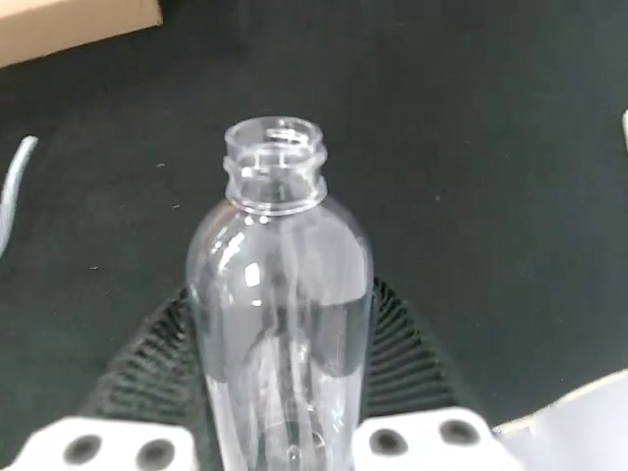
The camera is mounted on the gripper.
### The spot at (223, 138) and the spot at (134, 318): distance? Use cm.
Just about 10.2 centimeters.

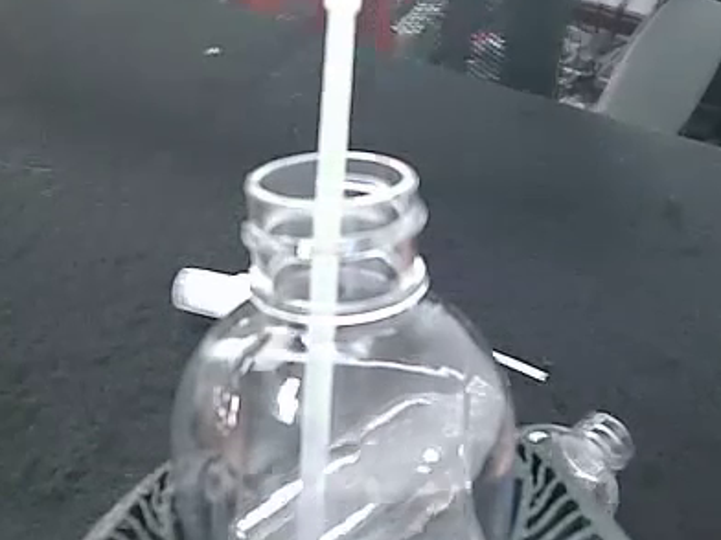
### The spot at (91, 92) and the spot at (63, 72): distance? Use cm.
Just about 3.5 centimeters.

